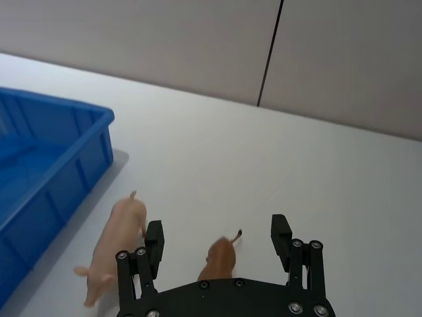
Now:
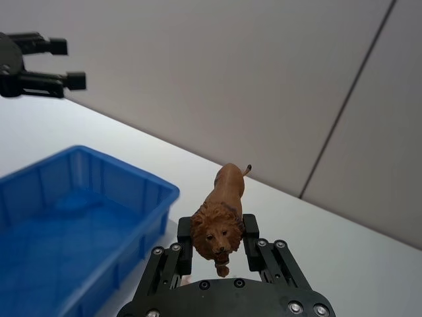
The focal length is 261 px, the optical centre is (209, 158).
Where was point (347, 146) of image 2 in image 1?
[295, 36]
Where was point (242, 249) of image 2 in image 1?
[199, 163]
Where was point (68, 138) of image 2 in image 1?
out of view
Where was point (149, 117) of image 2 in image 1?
[78, 50]
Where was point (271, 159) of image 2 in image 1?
[220, 69]
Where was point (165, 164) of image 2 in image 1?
[106, 97]
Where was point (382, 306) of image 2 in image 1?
[341, 186]
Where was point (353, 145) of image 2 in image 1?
[301, 33]
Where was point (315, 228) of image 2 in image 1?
[274, 131]
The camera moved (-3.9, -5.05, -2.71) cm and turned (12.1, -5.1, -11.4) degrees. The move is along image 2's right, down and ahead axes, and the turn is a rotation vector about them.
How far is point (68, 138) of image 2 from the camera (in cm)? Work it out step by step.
Match in image 1: out of view, so can't triangulate
Estimated depth ≈ 53.3 cm
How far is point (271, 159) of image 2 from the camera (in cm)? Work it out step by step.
Match in image 1: (220, 69)
Lens distortion: small
With the camera's turn undone = (220, 69) rotated by (-12.1, 5.1, 11.4) degrees = (254, 132)
Shift in y = 132 − 159 = -27 px
Pixels from centre = 132 − 158 = -26 px
Depth = (focal length × move down − pixels from centre × move ahead) ÷ shift = (261 × (-5.05) − (-26) × (-2.71)) ÷ (-27) = (-1318.05 − 70.46) ÷ (-27) = -1388.51 ÷ (-27) = 51.4 cm
